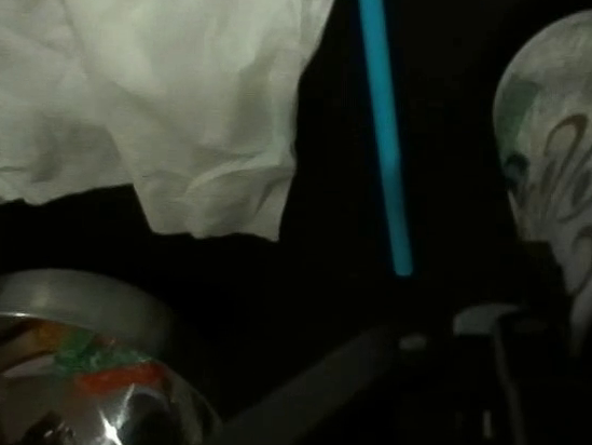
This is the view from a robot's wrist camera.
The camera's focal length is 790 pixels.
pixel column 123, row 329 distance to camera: 9.5 inches
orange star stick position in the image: Not visible
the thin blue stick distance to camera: 9.8 inches
